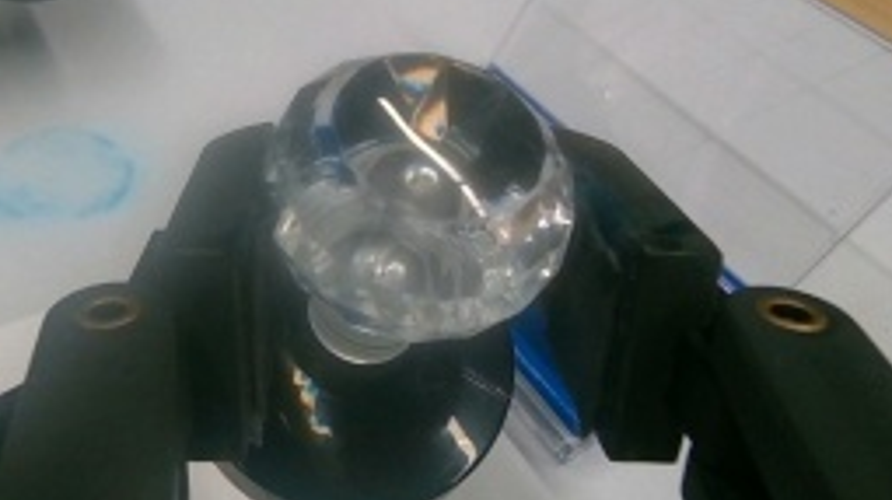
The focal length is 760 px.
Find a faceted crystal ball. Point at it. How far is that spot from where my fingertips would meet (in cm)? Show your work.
Where the fingertips would meet: at (405, 211), depth ≈ 11.2 cm
Faceted crystal ball: at (421, 176), depth ≈ 8.2 cm
Forward = object depth - fingertip depth = 8.2 - 11.2 = -3.0 cm
Right of the fingertips ≈ -0.1 cm
Down from the fingertips ≈ -0.6 cm
Distance = sqrt(forward^2 + right^2 + down^2) = sqrt((-3.0)^2 + (-0.1)^2 + (-0.6)^2) = 3.1 cm
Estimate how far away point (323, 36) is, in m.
0.338
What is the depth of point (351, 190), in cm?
8.1
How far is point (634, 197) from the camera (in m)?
0.084
